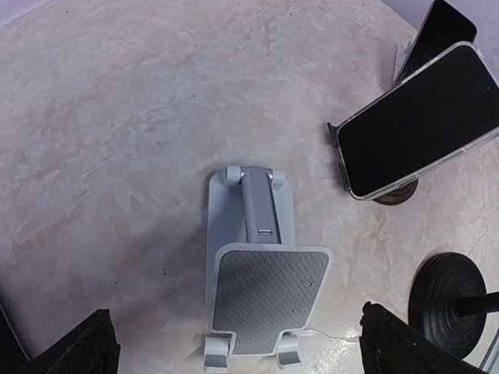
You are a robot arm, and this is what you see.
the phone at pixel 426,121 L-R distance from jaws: 5.5 inches right
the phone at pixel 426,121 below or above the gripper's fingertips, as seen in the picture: above
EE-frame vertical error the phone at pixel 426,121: 1.9 inches up
